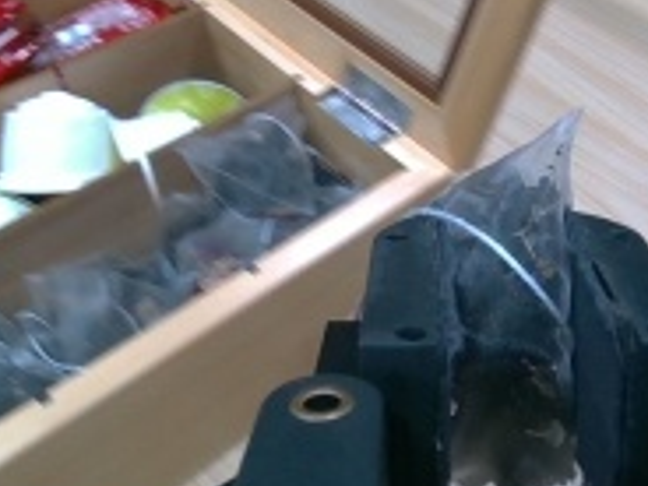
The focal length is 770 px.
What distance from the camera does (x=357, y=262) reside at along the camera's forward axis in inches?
10.71

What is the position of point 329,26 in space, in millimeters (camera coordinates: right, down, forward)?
(3, -88, 311)

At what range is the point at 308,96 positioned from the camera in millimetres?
309

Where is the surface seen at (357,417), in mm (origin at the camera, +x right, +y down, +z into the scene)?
(3, 15, 69)

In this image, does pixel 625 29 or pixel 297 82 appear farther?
pixel 625 29

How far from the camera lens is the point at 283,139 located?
0.293m

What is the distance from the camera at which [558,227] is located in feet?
0.312

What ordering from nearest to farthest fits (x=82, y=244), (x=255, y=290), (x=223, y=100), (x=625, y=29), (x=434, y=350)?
(x=434, y=350) → (x=255, y=290) → (x=82, y=244) → (x=223, y=100) → (x=625, y=29)

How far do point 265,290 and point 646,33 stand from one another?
325mm

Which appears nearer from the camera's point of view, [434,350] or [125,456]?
[434,350]

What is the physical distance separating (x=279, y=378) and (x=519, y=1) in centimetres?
15.7

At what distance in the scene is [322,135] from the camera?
0.311 metres

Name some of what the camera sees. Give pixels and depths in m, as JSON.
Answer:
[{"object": "tea bag", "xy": [508, 329], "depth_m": 0.092}]

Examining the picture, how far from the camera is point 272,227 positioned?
0.283m

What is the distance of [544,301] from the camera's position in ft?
0.297

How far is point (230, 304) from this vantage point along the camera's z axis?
243 millimetres

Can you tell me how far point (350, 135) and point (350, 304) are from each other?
6.5cm
